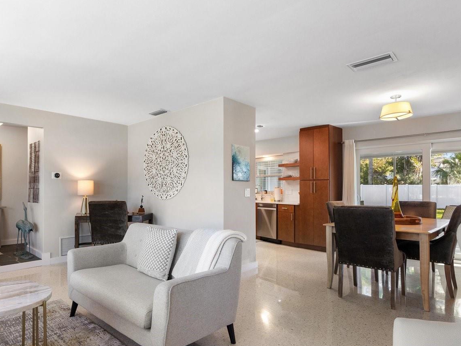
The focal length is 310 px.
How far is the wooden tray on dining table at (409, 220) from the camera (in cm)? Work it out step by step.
Edges: (394, 220), (421, 220)
Physical size ≈ 31.0 cm
Apparent size = 421 − 394 = 27 px
Depth = focal length × physical size / apparent size = 310 × 31.0 / 27 = 355.9 cm
